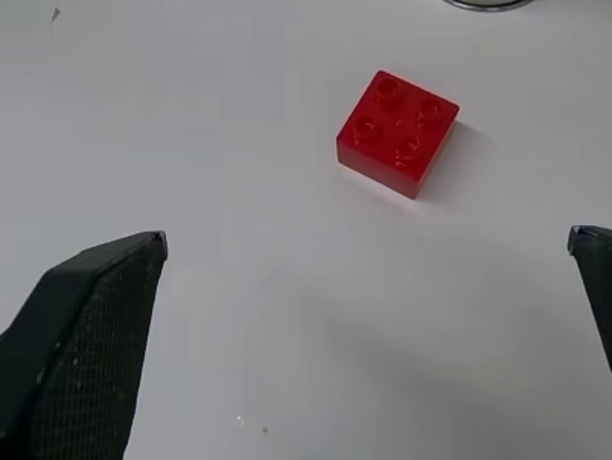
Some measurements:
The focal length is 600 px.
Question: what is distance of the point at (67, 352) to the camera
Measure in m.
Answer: 0.065 m.

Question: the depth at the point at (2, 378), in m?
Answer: 0.062 m.

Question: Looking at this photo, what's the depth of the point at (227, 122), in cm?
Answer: 23.6 cm.

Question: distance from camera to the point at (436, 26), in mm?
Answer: 245 mm.

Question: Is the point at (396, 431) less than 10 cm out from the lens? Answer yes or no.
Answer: No.

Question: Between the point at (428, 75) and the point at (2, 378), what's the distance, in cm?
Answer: 20.8 cm.

